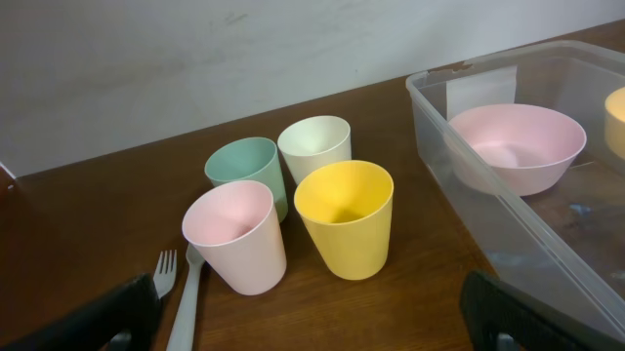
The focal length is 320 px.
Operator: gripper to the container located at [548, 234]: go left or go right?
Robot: right
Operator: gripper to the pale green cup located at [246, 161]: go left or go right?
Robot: left
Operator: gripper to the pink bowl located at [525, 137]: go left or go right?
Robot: right
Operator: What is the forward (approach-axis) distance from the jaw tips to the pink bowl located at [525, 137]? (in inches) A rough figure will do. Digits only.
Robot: 10
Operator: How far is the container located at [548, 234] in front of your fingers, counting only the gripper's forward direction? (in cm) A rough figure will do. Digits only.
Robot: 7
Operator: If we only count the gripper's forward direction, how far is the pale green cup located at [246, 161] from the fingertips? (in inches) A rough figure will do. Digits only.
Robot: 10
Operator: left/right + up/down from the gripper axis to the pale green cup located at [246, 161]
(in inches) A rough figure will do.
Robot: 3 left, then 3 down
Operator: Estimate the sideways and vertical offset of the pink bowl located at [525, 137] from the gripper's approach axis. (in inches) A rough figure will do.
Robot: 9 right, then 2 down
